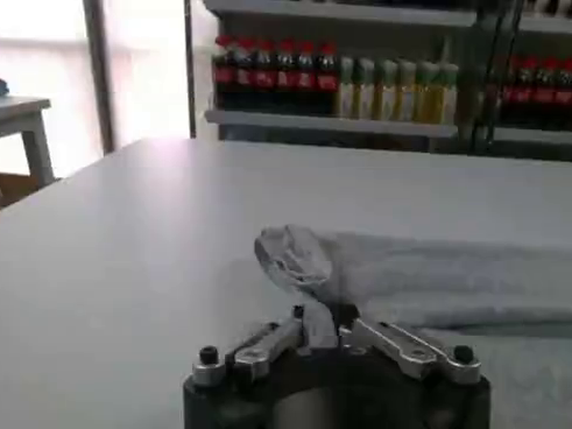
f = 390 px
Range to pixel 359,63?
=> about 1.330 m
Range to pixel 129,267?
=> about 0.271 m
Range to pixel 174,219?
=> about 0.347 m
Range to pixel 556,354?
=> about 0.194 m
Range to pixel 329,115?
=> about 1.350 m
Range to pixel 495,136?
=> about 1.342 m
